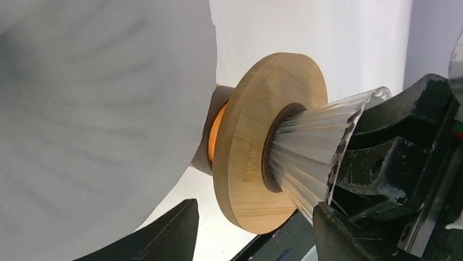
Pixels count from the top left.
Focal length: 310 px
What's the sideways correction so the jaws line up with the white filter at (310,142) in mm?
30 millimeters right
